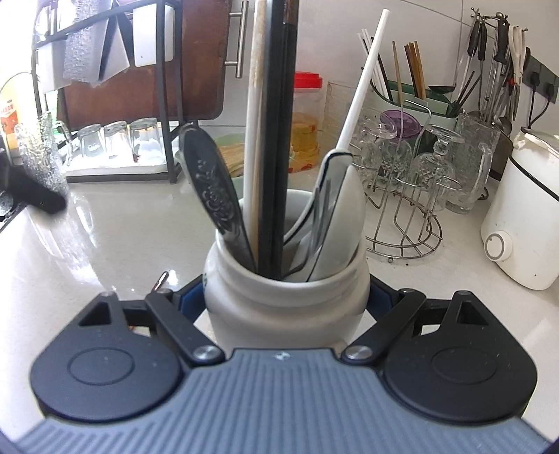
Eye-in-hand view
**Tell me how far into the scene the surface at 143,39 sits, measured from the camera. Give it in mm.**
Roughly 268 millimetres from the viewpoint.

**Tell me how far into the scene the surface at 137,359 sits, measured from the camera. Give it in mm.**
Roughly 48 millimetres from the viewpoint.

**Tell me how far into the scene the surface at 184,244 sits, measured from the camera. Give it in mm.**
Roughly 282 millimetres from the viewpoint.

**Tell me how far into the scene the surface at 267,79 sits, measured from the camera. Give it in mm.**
Roughly 72 millimetres from the viewpoint.

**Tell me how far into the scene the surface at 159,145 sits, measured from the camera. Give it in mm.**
Roughly 422 millimetres from the viewpoint.

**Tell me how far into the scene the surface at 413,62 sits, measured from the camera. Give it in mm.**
Roughly 341 millimetres from the viewpoint.

